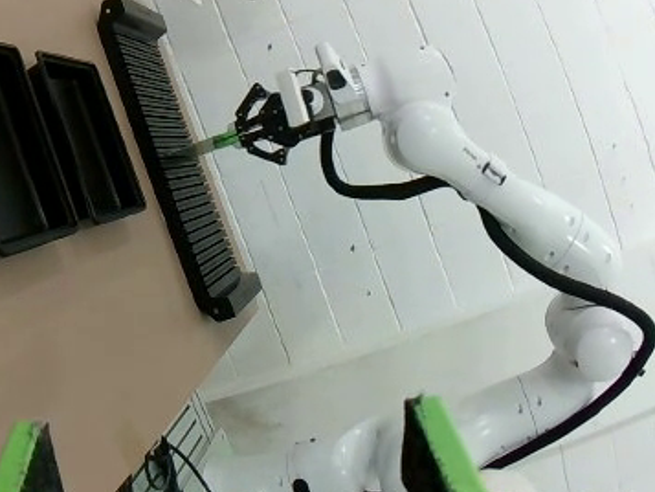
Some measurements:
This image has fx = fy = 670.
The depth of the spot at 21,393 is 18.4 inches.
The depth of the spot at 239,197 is 83.9 inches.
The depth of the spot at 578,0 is 73.8 inches.
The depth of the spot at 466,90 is 77.9 inches.
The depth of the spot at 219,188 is 84.0 inches.
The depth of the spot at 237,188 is 83.8 inches.
